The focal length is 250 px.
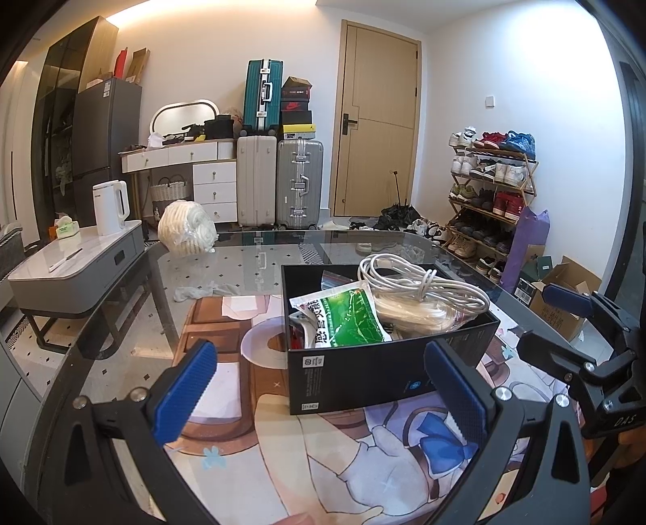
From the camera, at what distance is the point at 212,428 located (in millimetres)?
143

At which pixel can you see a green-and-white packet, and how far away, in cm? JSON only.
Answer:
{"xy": [347, 319], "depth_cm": 19.0}

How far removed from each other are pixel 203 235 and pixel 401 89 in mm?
2625

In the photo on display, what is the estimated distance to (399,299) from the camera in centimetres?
20.5

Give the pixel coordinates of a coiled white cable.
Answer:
(420, 283)

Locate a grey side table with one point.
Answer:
(77, 263)

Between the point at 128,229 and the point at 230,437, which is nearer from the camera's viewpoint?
the point at 230,437

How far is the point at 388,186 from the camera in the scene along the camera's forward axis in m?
2.484

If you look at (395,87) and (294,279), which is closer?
(294,279)

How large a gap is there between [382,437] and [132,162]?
2190mm

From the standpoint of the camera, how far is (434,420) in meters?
0.163

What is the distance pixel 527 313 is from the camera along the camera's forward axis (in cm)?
30.5

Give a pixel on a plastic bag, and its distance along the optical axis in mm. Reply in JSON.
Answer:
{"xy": [188, 234], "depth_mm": 388}

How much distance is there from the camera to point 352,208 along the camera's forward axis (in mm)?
2533

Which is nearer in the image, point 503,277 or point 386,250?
point 386,250

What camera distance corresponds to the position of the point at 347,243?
1.832 feet

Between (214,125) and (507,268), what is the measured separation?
2.244 m

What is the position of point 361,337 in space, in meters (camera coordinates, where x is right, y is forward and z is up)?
(0.029, 0.178, -0.051)

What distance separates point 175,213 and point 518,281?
1593mm

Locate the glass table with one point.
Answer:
(259,259)

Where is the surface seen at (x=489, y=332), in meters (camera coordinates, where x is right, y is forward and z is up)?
(0.145, 0.174, -0.055)

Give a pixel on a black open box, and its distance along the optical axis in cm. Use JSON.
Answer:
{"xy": [363, 376], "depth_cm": 16.0}

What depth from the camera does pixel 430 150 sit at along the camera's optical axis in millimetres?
2178
